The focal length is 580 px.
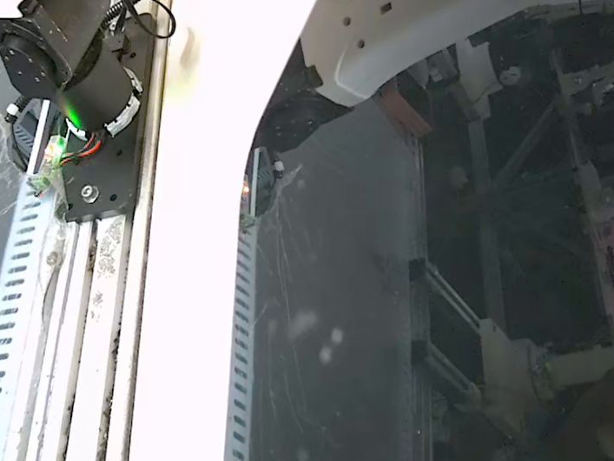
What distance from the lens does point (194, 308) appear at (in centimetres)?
39.9

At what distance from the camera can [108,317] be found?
16.17 inches

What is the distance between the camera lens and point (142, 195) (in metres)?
0.450

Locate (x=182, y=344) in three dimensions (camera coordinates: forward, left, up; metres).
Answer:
(0.390, 0.084, -0.070)

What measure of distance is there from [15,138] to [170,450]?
308 mm

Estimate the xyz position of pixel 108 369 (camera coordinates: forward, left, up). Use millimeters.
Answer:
(395, 137, -88)

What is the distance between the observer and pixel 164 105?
48.6cm

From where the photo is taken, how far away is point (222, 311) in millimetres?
393

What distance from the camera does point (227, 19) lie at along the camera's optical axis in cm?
51.1

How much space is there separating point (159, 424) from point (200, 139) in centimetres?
20.5

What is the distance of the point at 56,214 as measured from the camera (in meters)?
0.456

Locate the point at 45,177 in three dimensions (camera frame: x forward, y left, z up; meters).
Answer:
(0.461, 0.216, 0.041)

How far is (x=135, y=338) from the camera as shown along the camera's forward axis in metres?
0.400

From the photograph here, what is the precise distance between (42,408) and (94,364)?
0.043 meters

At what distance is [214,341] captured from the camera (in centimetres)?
38.5
